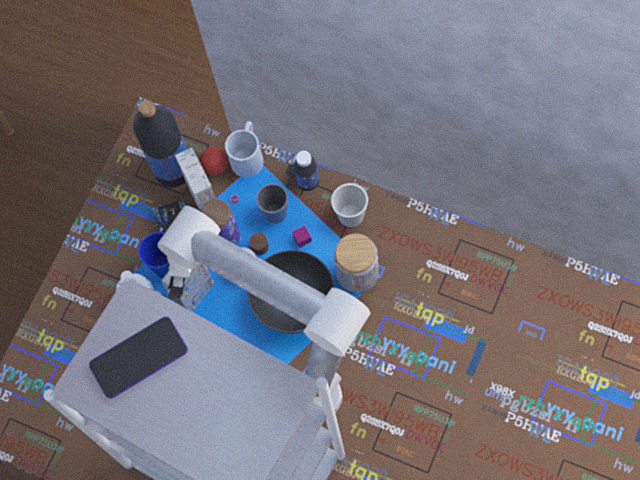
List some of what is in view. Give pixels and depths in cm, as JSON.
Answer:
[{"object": "cup", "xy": [273, 202], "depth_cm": 275.1}]

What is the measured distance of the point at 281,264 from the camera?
2675 mm

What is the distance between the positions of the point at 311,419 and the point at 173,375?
28.8 cm

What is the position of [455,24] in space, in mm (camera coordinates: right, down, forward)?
(277, -440, 2578)

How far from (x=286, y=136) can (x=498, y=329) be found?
111.0 centimetres

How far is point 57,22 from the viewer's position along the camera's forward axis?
3.910 meters

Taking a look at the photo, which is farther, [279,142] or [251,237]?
[279,142]

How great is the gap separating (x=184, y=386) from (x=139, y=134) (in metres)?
0.740

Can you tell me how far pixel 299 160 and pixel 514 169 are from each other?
0.678 metres

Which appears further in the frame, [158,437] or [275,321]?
[275,321]

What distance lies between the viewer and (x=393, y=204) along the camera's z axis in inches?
108.14

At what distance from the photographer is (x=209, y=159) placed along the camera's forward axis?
2.750m

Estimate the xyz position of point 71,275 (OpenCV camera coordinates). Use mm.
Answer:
(-539, 77, 2738)

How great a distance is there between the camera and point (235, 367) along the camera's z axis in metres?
2.011

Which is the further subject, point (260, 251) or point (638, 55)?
point (260, 251)

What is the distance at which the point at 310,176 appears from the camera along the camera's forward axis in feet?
8.861

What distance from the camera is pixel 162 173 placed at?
8.936 ft

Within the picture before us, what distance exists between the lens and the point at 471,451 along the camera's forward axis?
100.37 inches
